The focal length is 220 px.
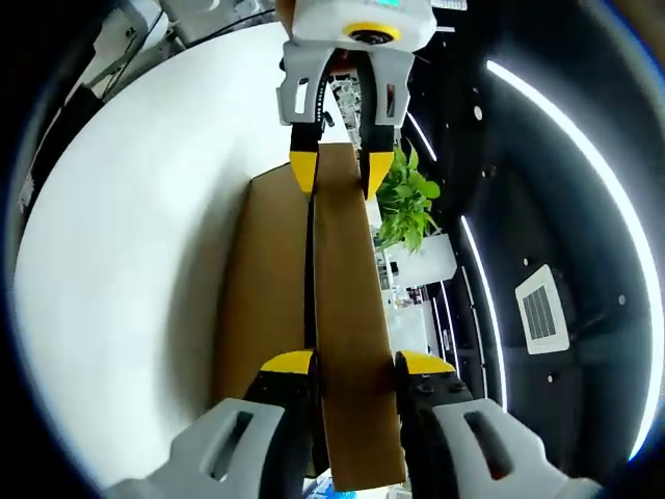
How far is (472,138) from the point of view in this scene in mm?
2851

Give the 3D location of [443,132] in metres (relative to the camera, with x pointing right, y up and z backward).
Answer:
(1.987, 2.530, -3.783)

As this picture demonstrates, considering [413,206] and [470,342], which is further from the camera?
[470,342]

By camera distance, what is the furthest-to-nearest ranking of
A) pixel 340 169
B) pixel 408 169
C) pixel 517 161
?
pixel 517 161, pixel 408 169, pixel 340 169

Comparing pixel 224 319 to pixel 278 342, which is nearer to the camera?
pixel 278 342

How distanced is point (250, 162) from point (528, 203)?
2.923m

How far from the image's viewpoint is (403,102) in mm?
142

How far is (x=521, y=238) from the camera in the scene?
2243 millimetres

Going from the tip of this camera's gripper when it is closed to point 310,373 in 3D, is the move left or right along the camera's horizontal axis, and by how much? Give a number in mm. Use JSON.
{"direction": "left", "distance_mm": 28}

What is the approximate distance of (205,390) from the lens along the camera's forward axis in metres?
0.119

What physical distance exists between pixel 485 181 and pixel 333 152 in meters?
3.613

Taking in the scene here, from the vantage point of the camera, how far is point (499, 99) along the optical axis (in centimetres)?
179.3

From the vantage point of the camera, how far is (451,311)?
4846 mm

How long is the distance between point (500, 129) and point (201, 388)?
133.99 inches

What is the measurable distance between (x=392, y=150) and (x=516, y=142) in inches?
115.26

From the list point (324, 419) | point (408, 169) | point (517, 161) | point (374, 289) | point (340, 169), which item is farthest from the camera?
point (517, 161)

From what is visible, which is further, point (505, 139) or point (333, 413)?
point (505, 139)

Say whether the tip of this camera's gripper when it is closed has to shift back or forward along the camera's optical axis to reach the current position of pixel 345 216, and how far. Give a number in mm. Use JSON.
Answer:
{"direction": "forward", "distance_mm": 33}

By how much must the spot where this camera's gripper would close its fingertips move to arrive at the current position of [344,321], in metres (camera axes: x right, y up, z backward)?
(-0.013, 0.018, 0.012)

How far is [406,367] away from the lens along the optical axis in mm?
87

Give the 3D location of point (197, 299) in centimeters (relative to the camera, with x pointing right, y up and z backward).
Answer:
(-12.2, -3.8, -14.4)

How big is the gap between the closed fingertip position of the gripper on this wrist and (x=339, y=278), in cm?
4.4

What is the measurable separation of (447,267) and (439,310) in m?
1.085

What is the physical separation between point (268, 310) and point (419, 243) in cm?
67.4

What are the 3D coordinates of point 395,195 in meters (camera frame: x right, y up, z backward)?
(0.147, 0.179, -0.660)

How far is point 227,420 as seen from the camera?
1.77 inches

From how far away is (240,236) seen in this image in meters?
0.203
